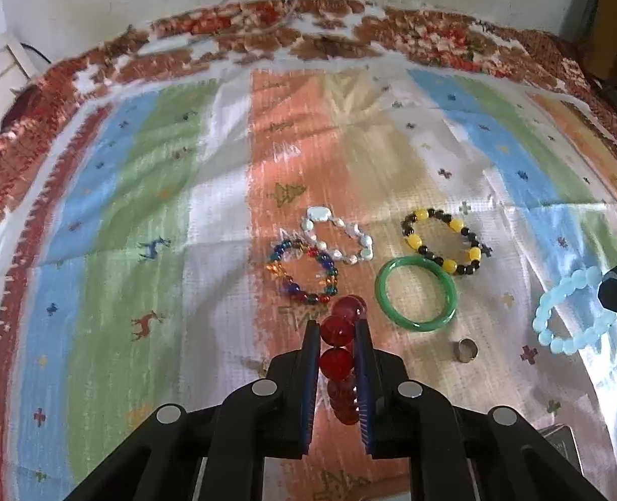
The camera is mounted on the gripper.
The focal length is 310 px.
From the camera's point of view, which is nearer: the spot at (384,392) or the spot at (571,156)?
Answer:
In the comparison between the spot at (384,392) and the spot at (571,156), the closer to the camera is the spot at (384,392).
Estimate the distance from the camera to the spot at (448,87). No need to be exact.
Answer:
Measured from the camera, the spot at (448,87) is 51 cm away.
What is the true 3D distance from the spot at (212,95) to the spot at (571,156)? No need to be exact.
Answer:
The distance from the spot at (212,95) to the spot at (571,156) is 67 cm.
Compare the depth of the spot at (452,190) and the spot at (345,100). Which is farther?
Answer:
Of the spot at (452,190) and the spot at (345,100), the one farther from the camera is the spot at (345,100).
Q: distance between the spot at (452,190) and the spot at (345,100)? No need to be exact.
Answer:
The vector from the spot at (452,190) to the spot at (345,100) has a length of 24 cm.
